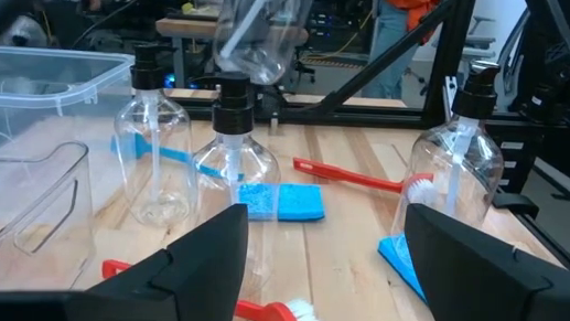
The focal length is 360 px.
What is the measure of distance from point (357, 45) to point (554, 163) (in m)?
1.974

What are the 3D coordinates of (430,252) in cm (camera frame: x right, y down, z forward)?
(3.7, 2.3, 8.9)

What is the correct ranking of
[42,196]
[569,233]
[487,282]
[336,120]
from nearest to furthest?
[487,282] → [42,196] → [336,120] → [569,233]

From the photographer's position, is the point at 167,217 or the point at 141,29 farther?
the point at 141,29

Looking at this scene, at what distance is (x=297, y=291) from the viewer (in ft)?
1.041

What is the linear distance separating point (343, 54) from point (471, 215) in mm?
3483

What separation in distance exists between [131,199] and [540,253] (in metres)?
0.448

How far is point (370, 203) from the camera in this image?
1.466 ft

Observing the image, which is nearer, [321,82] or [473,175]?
[473,175]

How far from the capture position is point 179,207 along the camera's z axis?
0.413m

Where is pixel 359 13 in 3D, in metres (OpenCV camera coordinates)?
(0.714, -1.397, 3.360)

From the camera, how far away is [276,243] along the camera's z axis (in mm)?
373

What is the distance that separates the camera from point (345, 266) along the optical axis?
1.141 ft

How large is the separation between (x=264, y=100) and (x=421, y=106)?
12.64 inches

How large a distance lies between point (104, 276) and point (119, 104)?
0.647 feet

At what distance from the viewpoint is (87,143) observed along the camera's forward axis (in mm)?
361

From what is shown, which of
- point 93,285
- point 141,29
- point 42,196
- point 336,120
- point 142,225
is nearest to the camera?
point 42,196

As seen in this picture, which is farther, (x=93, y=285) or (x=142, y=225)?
(x=142, y=225)

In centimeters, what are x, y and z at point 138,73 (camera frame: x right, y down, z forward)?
(-13.5, -8.0, 33.1)

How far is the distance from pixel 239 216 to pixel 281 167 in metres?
0.425

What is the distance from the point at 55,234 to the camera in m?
0.271

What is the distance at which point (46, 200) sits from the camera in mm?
252

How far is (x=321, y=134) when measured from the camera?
0.634 metres
